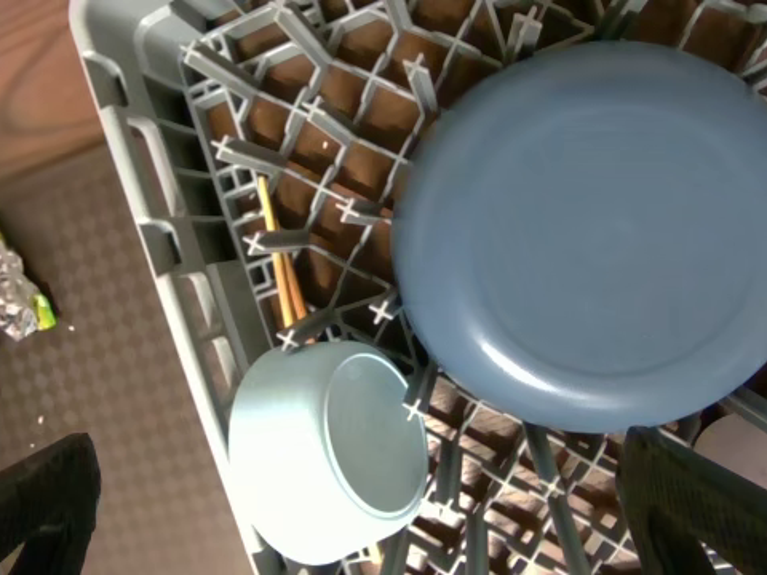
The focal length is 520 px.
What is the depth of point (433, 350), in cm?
26.4
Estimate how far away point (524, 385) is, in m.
0.244
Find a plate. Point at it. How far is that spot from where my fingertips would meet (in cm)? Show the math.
Where the fingertips would meet: at (353, 475), depth ≈ 9.5 cm
Plate: at (609, 216), depth ≈ 22.4 cm
Ahead = object depth − fingertip depth = 22.4 − 9.5 = 12.9 cm
Right of the fingertips ≈ 11.1 cm
Down from the fingertips ≈ -6.4 cm
Straight-line distance = √(ahead² + right² + down²) = √(12.9² + 11.1² + (-6.4)²) = 18.2 cm
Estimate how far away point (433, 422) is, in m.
0.348
